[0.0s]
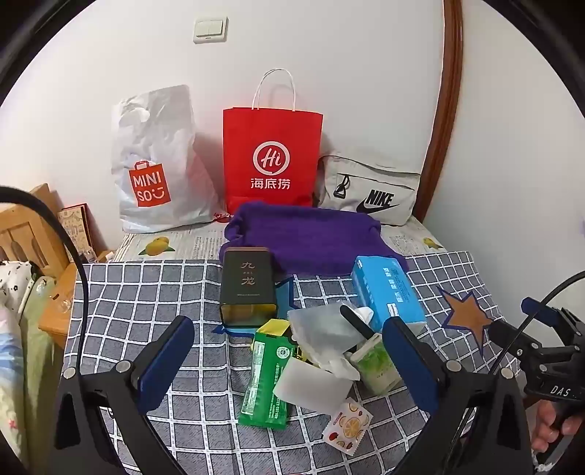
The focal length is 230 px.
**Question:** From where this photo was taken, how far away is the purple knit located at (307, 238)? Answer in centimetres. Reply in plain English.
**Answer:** Approximately 52.2 cm.

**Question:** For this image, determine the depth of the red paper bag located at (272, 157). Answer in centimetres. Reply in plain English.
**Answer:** Roughly 49.3 cm.

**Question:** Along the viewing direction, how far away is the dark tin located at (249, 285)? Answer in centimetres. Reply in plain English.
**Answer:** Approximately 31.3 cm.

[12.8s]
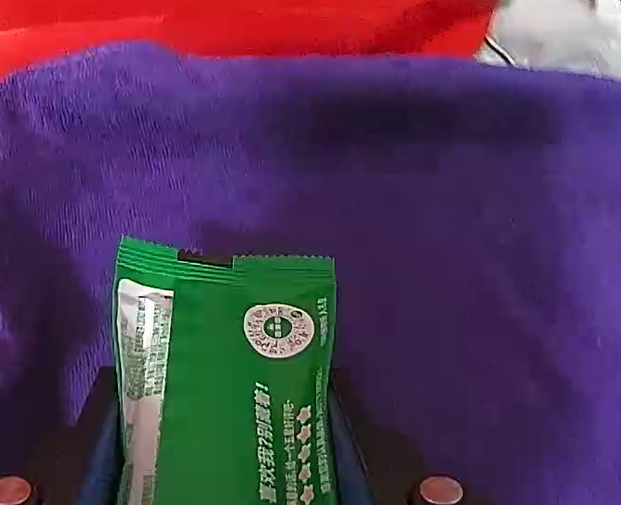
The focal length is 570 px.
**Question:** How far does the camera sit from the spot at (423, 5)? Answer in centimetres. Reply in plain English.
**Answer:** Depth: 17.6 cm.

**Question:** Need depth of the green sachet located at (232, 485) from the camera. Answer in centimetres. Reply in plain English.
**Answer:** About 9.2 cm.

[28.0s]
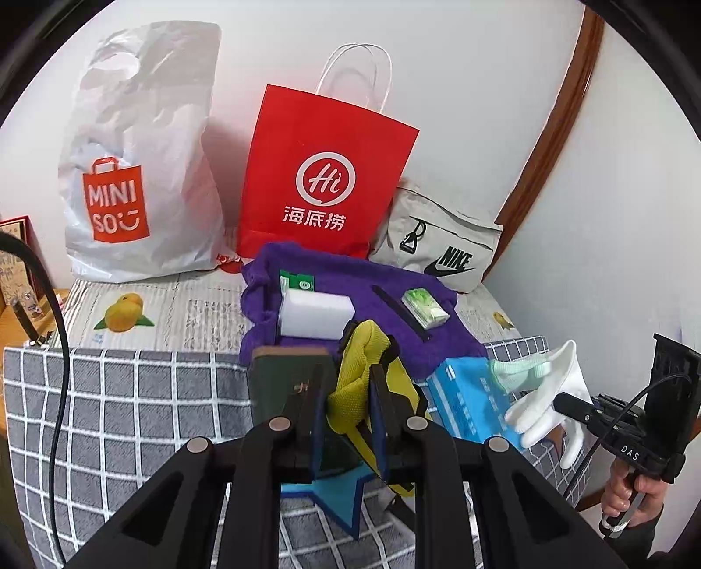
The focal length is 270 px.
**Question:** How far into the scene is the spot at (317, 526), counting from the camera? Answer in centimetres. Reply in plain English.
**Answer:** 18.3 cm.

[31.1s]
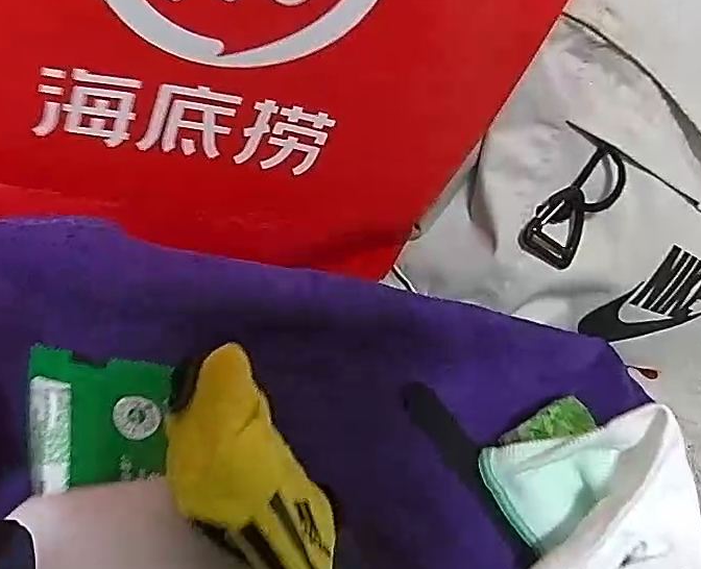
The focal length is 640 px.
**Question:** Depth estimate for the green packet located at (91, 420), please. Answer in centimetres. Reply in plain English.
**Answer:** 20.2 cm, roughly.

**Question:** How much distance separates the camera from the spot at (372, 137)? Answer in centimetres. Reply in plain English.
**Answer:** I'd estimate 22.5 cm.

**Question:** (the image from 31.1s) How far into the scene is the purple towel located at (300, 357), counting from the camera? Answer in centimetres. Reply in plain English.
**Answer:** 26.7 cm from the camera.

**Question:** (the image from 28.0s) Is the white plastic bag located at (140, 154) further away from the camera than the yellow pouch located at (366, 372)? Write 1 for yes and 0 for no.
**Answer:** 1

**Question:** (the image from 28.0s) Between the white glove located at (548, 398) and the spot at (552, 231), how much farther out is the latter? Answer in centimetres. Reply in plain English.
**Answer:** Roughly 42.1 cm farther from the camera.

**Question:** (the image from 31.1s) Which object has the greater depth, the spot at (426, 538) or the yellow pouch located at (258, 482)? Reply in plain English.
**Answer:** The spot at (426, 538) lies farther out.

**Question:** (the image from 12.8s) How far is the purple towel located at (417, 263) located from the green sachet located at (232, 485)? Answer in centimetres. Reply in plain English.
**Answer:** About 11.8 cm, straight-line.

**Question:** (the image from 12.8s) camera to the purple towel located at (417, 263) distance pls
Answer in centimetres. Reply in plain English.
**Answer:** About 19.3 cm from the camera.

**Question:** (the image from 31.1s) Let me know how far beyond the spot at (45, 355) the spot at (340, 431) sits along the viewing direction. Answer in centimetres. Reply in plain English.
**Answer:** 5.2 cm behind.

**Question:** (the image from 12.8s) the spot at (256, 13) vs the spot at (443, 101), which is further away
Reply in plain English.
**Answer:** It would be the spot at (443, 101).

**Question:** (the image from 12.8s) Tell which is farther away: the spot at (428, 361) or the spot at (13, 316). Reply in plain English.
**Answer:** The spot at (428, 361) lies farther out.

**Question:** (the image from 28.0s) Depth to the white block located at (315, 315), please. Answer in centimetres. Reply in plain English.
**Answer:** That's 31.5 cm.

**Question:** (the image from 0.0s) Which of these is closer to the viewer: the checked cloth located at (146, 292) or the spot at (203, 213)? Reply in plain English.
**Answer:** The checked cloth located at (146, 292), it seems.

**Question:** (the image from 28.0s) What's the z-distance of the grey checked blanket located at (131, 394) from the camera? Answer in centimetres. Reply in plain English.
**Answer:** 19.3 cm, roughly.

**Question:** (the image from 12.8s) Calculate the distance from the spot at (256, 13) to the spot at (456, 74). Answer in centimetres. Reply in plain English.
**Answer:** I'd say 7.6 cm.

